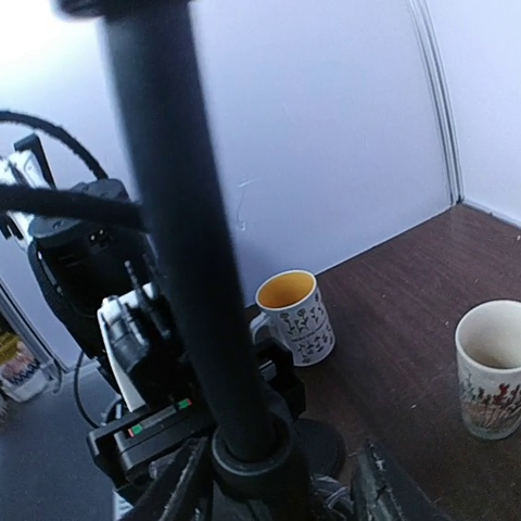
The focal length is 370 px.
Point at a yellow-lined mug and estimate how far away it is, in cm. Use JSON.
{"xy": [294, 315], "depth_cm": 47.5}
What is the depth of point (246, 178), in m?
0.681
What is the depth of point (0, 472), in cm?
47.1
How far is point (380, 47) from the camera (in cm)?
65.2
